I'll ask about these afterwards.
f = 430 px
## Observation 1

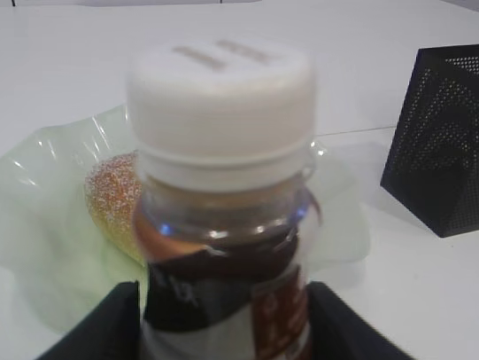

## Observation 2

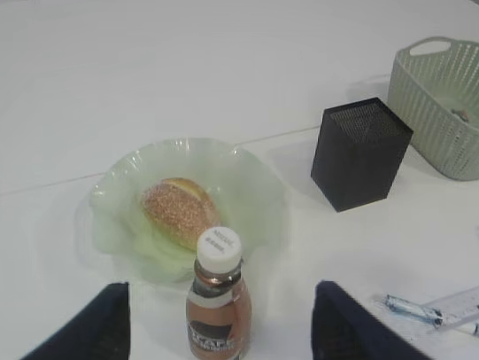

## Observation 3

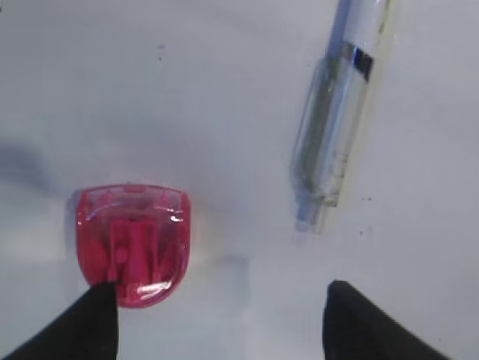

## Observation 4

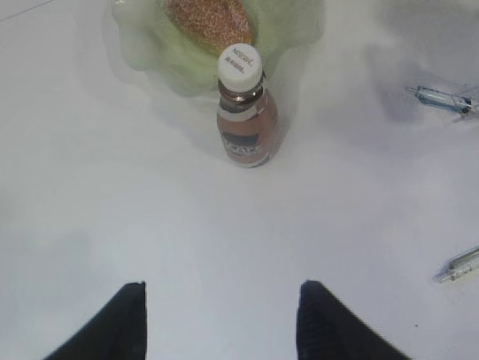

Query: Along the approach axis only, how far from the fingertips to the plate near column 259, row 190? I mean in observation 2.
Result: 38.4 cm
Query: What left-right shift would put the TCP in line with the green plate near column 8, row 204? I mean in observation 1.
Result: left by 12.0 cm
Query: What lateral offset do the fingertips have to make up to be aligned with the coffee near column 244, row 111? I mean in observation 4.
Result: right by 2.1 cm
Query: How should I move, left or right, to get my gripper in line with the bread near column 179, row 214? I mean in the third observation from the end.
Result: left
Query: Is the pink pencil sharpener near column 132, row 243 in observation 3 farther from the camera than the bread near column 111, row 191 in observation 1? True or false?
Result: false
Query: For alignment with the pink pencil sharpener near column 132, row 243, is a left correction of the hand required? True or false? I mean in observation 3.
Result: true
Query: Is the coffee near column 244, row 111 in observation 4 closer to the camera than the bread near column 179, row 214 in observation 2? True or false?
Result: true
